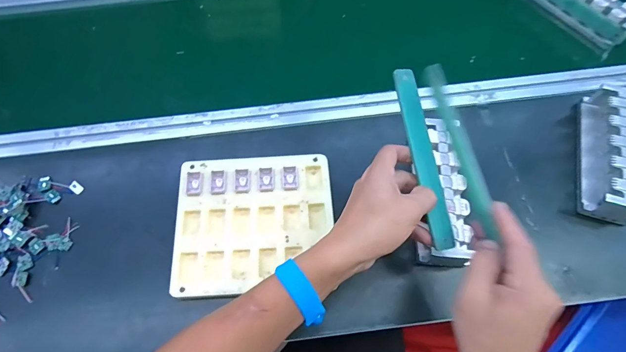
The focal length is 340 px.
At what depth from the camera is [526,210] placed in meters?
0.47

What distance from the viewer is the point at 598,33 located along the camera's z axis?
0.63 m

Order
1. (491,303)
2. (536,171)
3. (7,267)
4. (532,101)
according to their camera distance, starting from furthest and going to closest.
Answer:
1. (532,101)
2. (536,171)
3. (7,267)
4. (491,303)

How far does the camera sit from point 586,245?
451 millimetres

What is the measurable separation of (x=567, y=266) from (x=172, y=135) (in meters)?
0.56

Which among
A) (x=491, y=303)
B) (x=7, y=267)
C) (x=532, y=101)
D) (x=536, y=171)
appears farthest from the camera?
(x=532, y=101)

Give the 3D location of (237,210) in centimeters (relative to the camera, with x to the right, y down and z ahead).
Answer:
(-10.0, 4.6, 43.8)

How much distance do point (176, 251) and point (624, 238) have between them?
566 millimetres

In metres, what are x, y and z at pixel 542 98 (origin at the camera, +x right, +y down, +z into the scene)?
(0.355, -0.120, 0.562)

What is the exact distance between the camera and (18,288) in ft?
1.31

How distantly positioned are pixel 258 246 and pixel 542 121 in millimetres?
468

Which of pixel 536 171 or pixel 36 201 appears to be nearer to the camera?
pixel 36 201

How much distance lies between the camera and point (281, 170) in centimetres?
45.8

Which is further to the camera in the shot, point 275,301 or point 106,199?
point 106,199

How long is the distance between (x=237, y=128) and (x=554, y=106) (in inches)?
19.38

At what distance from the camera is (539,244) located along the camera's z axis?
1.471ft

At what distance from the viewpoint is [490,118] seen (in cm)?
54.2

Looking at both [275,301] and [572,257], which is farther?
[572,257]

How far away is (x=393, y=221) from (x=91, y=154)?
0.45m

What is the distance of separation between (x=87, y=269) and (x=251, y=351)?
282 mm

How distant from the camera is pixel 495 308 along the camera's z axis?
285mm

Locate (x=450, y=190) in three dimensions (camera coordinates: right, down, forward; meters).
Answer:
(0.167, 0.018, 0.431)

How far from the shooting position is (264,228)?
427mm
